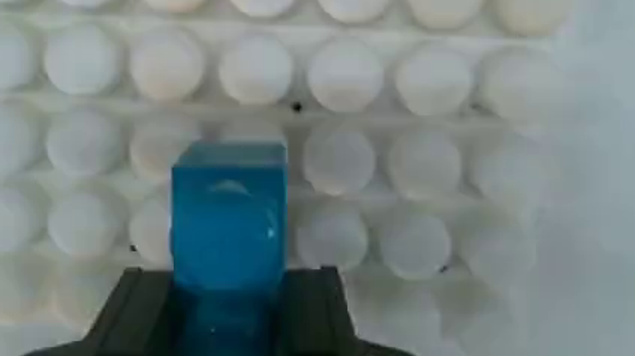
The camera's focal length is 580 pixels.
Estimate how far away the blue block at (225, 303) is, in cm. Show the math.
Real size ≈ 2.3 cm
Edge pixels: (178, 303), (277, 303)
Apparent size = 277 - 178 = 99 px
Distance from the camera = focal length · real size / apparent size = 580 · 2.3 / 99 = 13.5 cm
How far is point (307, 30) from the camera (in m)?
0.210
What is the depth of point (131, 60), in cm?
20.9
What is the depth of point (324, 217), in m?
0.218
